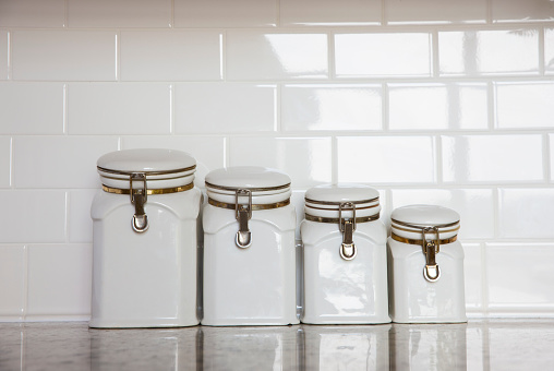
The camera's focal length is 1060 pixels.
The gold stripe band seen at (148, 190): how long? Somewhere around 0.4 feet.
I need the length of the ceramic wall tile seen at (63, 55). Roughly 0.5 feet.
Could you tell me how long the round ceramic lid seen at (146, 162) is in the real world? Roughly 0.4 feet at its longest.
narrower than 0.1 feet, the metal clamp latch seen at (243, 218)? yep
